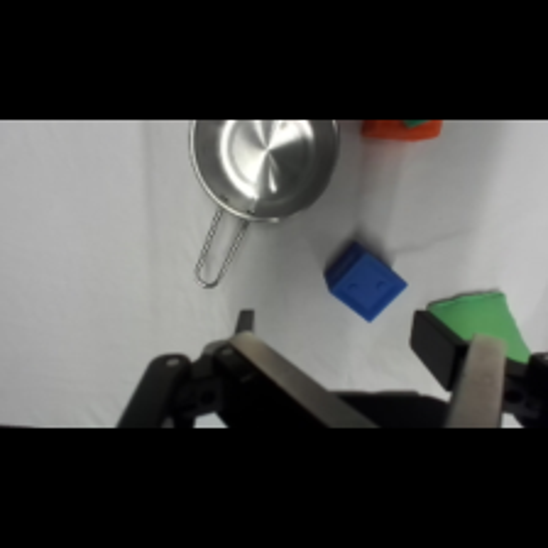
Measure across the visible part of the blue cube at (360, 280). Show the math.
Real size ≈ 5.5 cm
Opposite edges: (342, 299), (382, 260)
Apparent size = √((382 - 342)² + (299 - 260)²) = 56 px
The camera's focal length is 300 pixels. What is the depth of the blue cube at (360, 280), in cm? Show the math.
Distance = focal length × real size / apparent size = 300 × 5.5 / 56 = 29.5 cm
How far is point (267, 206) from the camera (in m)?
0.30
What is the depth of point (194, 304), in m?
0.36
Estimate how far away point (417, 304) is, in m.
0.35
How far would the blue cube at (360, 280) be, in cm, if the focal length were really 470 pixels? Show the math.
Distance = focal length × real size / apparent size = 470 × 5.5 / 56 = 46.2 cm
